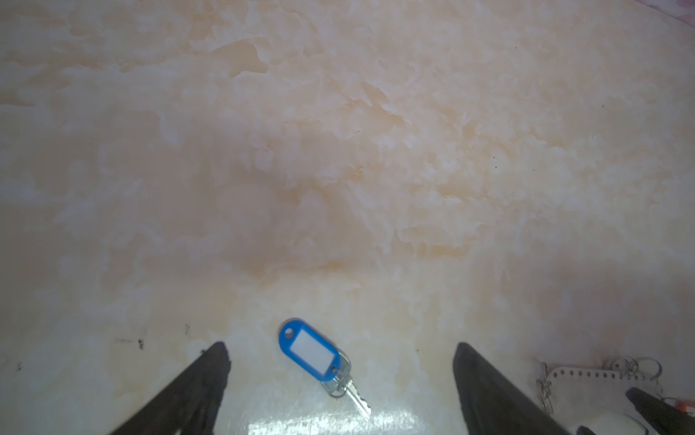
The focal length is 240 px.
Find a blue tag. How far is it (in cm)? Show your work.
Pixel: (305, 346)
Opposite edges: (281, 327), (337, 372)
Size in the image = √((337 − 281)² + (372 − 327)²) = 72 px
Actual size ≈ 4.9 cm
Depth = focal length × actual size ÷ size in the image = 240 × 4.9 ÷ 72 = 16.3 cm
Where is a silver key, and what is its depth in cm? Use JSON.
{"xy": [341, 387], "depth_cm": 17.5}
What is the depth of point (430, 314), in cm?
20.0
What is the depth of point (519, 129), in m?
0.252
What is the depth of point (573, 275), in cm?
24.0
